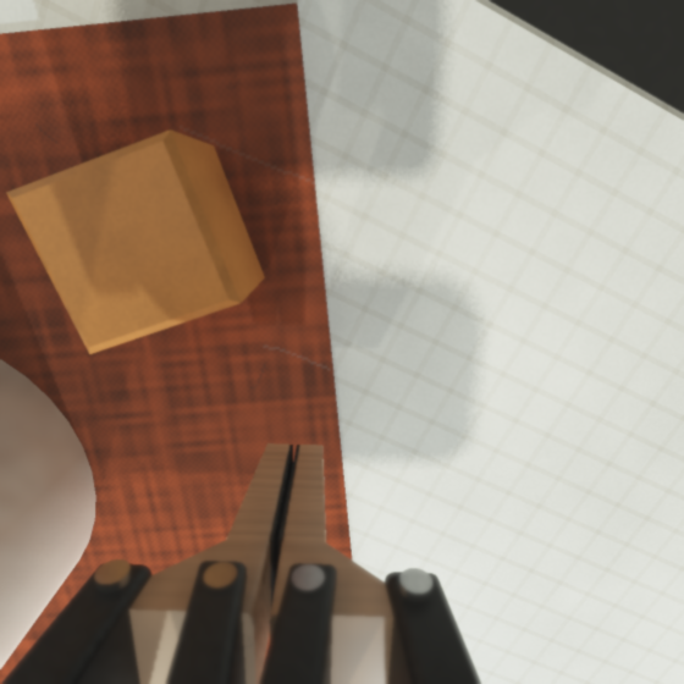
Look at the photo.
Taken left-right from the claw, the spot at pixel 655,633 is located 11.0 cm to the right.
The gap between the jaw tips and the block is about 6.1 cm.
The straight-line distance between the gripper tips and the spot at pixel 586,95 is 10.9 cm.
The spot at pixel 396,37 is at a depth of 10.5 cm.
